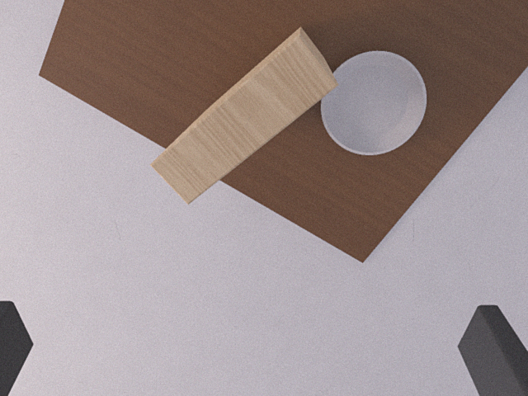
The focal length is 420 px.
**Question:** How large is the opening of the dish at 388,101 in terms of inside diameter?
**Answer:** about 6.0 cm

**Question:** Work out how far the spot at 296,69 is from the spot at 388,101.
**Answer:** about 13.2 cm

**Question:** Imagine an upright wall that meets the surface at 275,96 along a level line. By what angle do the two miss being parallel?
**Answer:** about 90°

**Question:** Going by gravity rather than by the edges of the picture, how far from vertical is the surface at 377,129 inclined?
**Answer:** about 90°

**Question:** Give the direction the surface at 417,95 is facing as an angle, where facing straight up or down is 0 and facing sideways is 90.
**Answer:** about 53°

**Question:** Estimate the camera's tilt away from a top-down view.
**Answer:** about 24°

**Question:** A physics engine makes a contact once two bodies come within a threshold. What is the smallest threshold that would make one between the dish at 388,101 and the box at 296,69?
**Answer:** about 0.9 cm

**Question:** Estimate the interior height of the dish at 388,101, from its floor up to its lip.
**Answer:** about 1.0 cm

